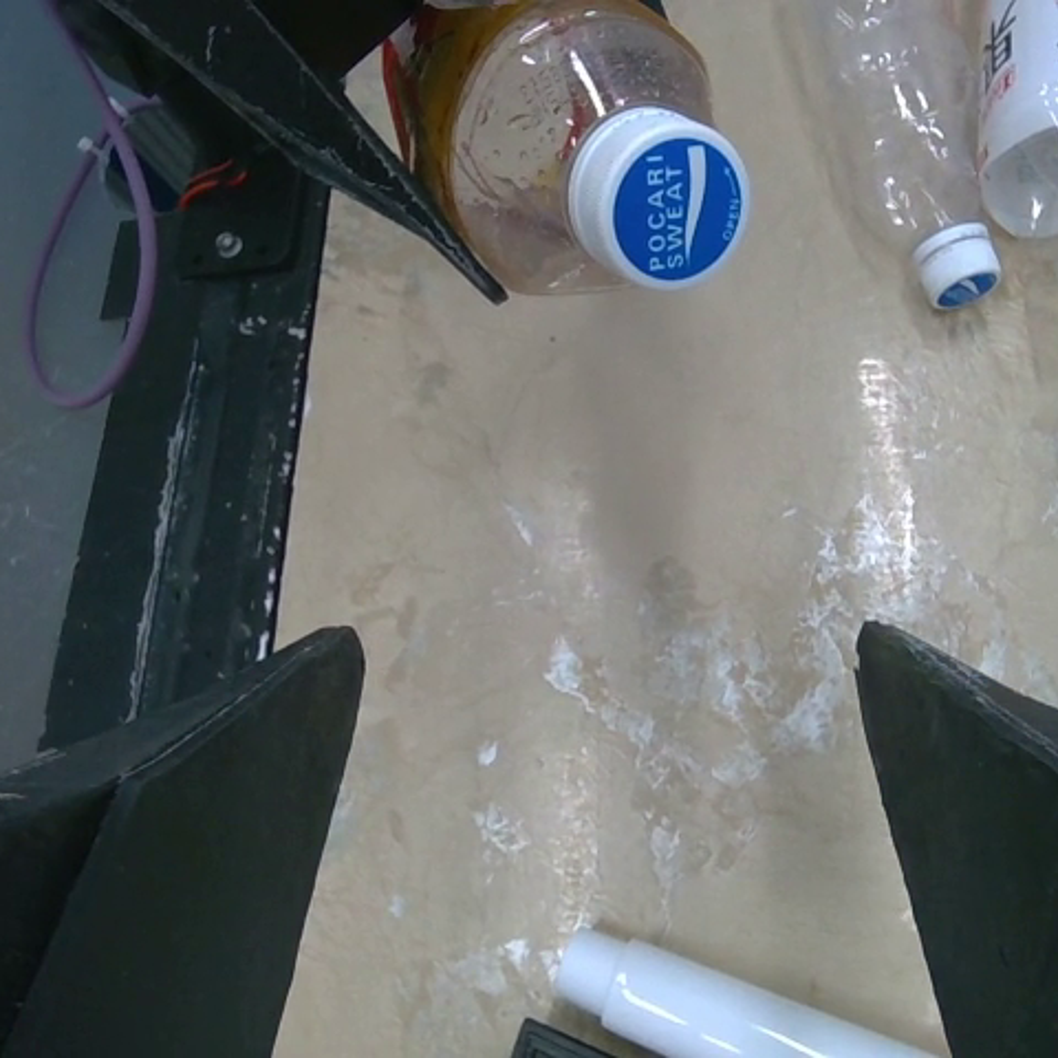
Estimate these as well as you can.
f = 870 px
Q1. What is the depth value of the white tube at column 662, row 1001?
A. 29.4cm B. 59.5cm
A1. A

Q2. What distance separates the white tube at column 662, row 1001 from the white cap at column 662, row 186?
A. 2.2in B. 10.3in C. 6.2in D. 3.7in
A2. B

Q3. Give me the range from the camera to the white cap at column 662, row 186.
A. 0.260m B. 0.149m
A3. B

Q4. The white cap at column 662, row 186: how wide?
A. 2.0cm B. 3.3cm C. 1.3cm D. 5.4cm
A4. B

